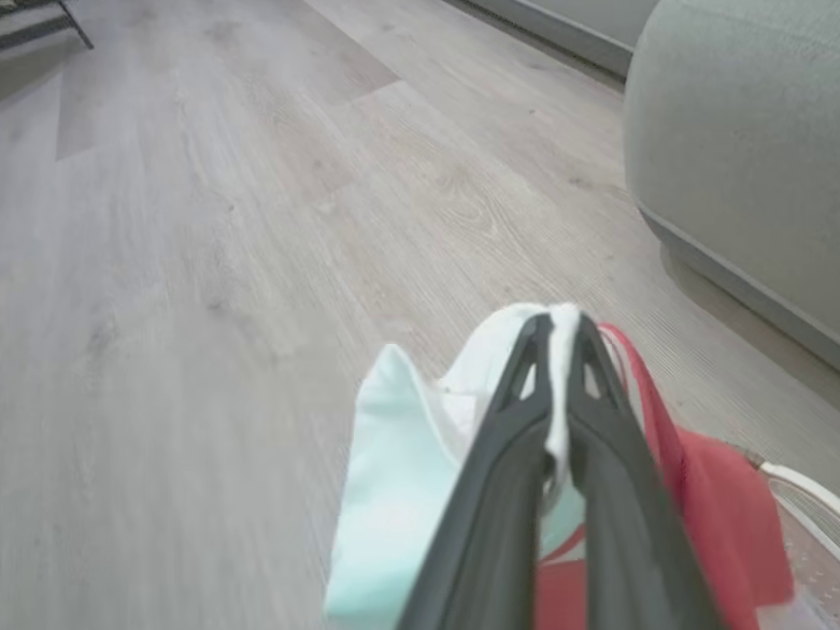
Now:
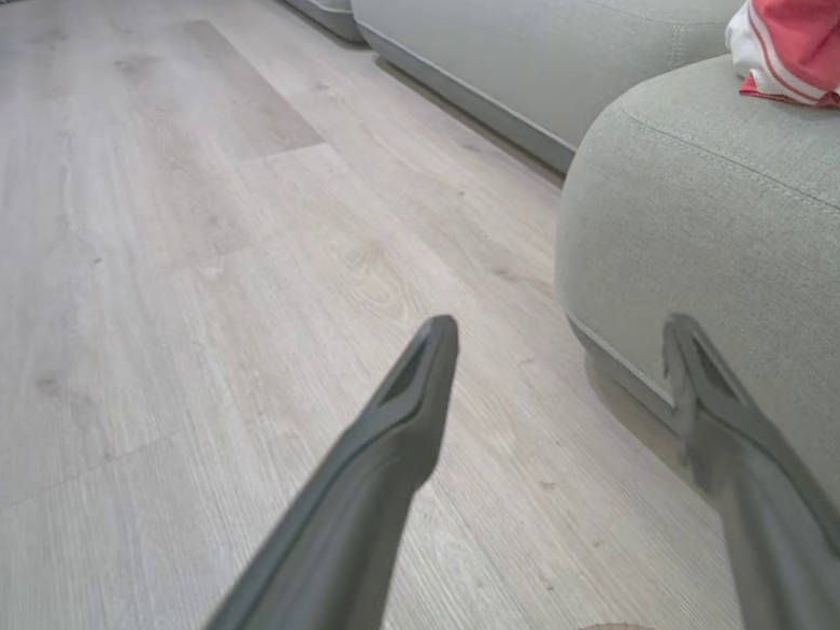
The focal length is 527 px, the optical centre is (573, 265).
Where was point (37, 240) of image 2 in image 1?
[179, 196]
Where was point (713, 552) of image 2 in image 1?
[787, 405]
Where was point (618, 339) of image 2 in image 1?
[687, 221]
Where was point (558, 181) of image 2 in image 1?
[620, 86]
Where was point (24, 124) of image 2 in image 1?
[143, 99]
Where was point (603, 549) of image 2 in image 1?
[687, 406]
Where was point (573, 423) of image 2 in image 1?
[653, 305]
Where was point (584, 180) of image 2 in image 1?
[644, 74]
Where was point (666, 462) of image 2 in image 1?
[741, 334]
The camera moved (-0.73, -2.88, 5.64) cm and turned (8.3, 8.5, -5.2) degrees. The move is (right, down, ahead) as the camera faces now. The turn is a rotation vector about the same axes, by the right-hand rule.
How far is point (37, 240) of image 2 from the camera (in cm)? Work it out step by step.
Match in image 1: (179, 196)
Lens distortion: too large to triangulate
Depth ≈ 79.1 cm
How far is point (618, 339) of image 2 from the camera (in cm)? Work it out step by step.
Match in image 1: (687, 221)
Lens distortion: small
Corrected for the turn = (687, 221) rotated by (-8.3, -8.5, 5.2) degrees = (607, 304)
Parallax in y = 304 - 339 = -35 px
Pixels from centre = 304 - 265 = 39 px
Depth = (focal length · move down - pixels from centre · move ahead) / parallax = (527 · (-2.88) - 39 · 5.64) / (-35) = (-1517.76 - 219.96) / (-35) = -1737.72 / (-35) = 49.6 cm
